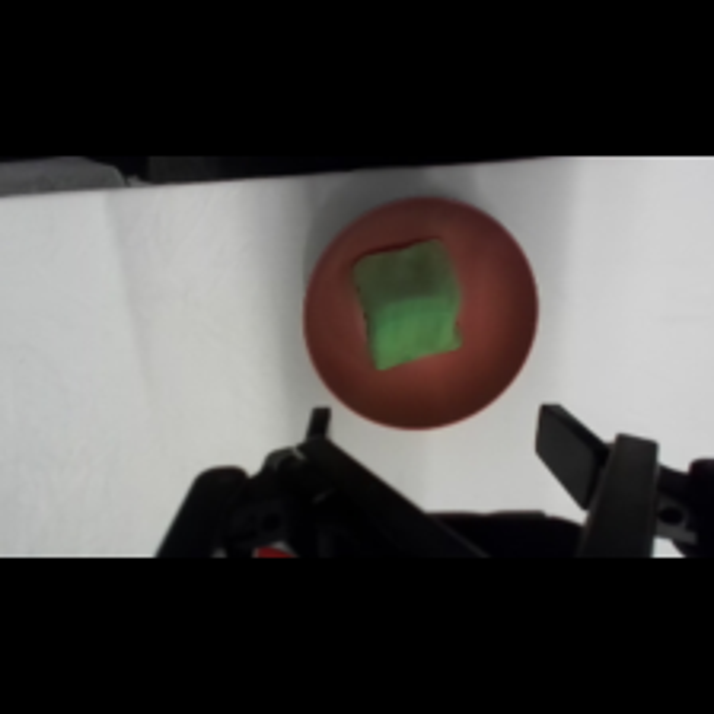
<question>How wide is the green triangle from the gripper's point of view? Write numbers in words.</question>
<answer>Eight centimetres</answer>
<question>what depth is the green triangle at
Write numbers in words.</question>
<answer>Twenty-nine centimetres</answer>
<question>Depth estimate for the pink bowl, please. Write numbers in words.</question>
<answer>Thirty-one centimetres</answer>
